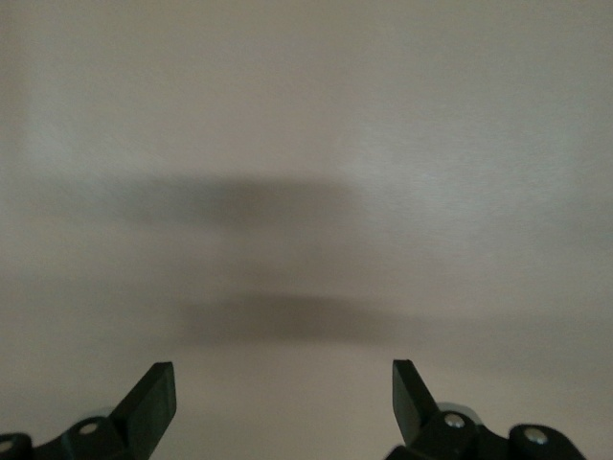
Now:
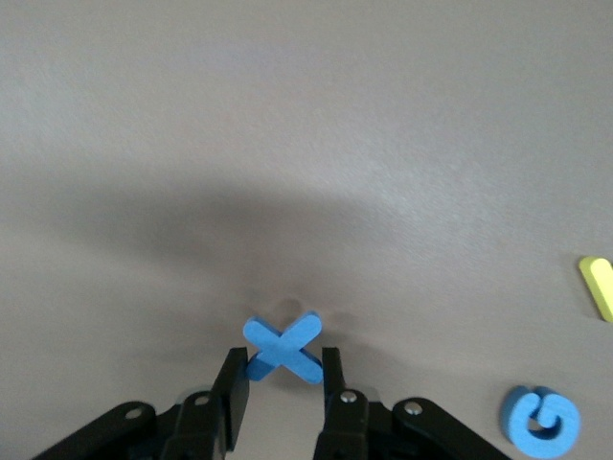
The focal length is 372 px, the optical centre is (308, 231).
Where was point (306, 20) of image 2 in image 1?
[516, 226]
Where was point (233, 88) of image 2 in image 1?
[473, 283]
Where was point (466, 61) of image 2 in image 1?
out of view
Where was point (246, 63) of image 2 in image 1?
[479, 265]
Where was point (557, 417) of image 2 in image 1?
out of view
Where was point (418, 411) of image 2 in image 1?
on the gripper
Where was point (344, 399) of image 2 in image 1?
on the gripper
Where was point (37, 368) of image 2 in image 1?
out of view
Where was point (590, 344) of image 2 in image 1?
out of view
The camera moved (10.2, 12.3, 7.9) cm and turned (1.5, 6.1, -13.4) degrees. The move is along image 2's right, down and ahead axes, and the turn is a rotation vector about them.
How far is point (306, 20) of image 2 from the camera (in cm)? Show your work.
Match in image 1: (516, 226)
Lens distortion: small
Corrected for the turn = (516, 226) rotated by (-1.5, -6.1, 13.4) degrees = (462, 277)
Disparity in y = 277 - 20 = 257 px
Pixels from centre = 277 - 231 = 46 px
Depth = (focal length * move down - pixels from centre * move ahead) / disparity = (372 * 12.3 - 46 * 7.9) / 257 = (4575.6 - 363.4) / 257 = 4212.2 / 257 = 16.4 cm
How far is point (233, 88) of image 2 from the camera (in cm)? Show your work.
Match in image 1: (473, 283)
Lens distortion: small
Corrected for the turn = (473, 283) rotated by (-1.5, -6.1, 13.4) degrees = (412, 322)
Disparity in y = 322 - 88 = 234 px
Pixels from centre = 322 - 231 = 91 px
Depth = (focal length * move down - pixels from centre * move ahead) / disparity = (372 * 12.3 - 91 * 7.9) / 234 = (4575.6 - 718.9) / 234 = 3856.7 / 234 = 16.5 cm
